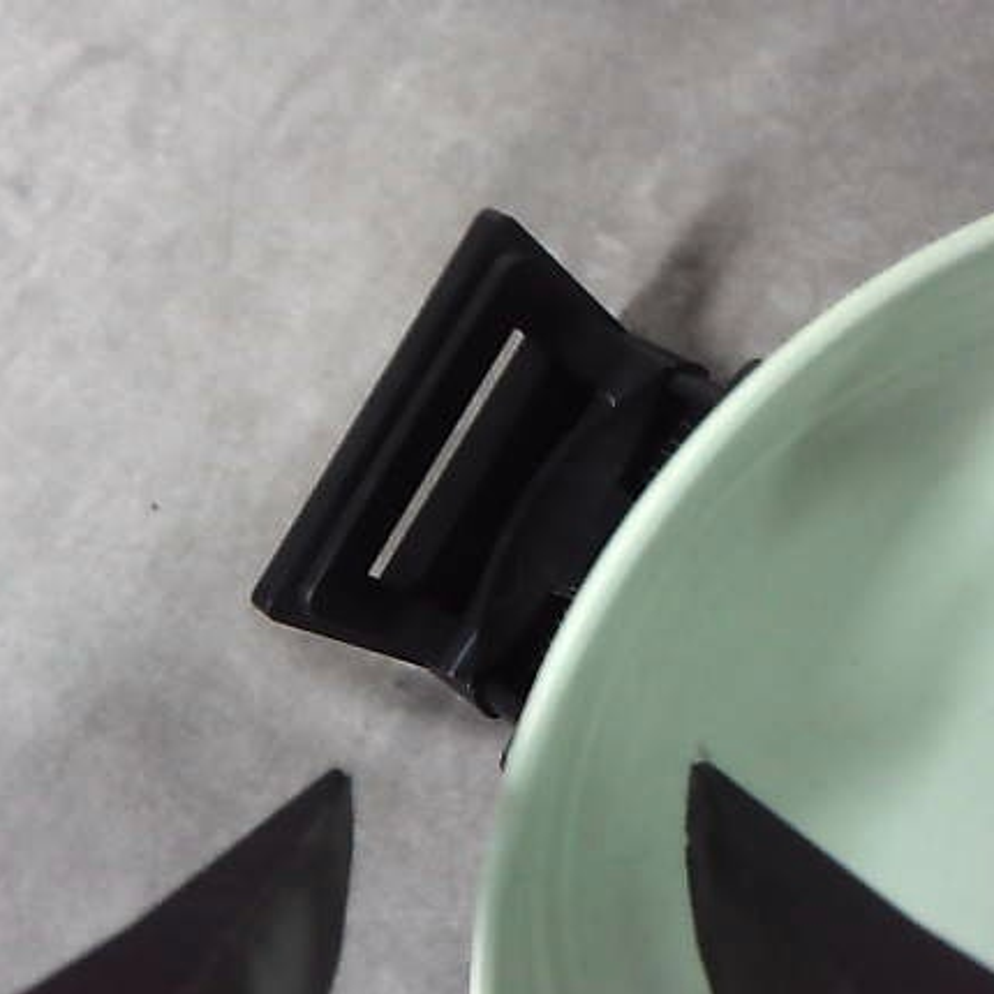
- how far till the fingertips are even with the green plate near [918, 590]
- 0.05 metres
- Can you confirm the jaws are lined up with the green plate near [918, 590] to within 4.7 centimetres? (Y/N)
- N
